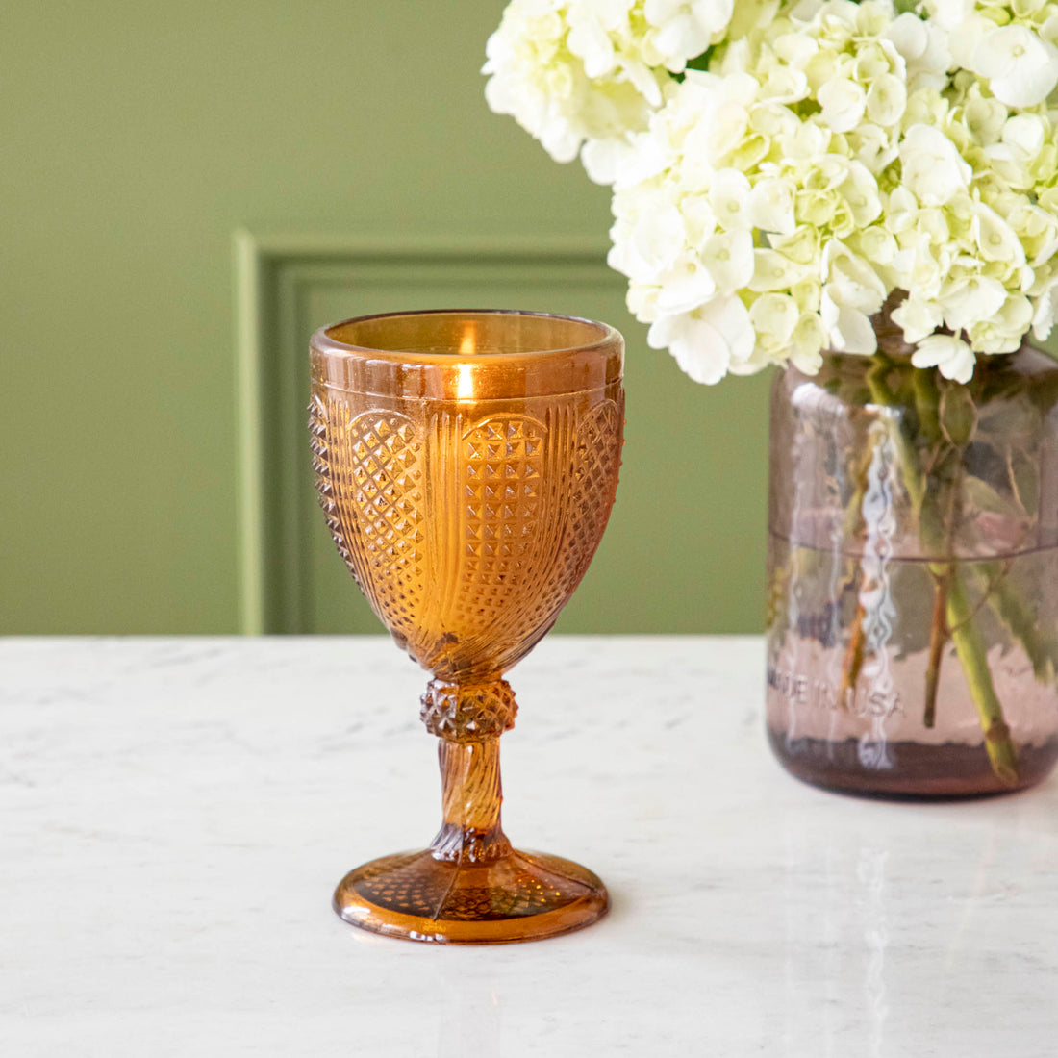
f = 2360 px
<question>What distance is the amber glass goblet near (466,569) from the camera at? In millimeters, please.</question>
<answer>604 millimeters</answer>
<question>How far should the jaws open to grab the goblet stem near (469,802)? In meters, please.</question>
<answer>0.017 meters</answer>
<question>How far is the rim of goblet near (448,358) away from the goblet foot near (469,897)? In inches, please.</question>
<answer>5.9 inches</answer>
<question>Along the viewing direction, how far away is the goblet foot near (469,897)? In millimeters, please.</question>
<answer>637 millimeters</answer>
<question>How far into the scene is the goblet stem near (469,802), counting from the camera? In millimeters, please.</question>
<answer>648 millimeters</answer>
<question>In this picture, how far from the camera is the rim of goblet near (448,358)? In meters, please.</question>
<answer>0.589 meters</answer>
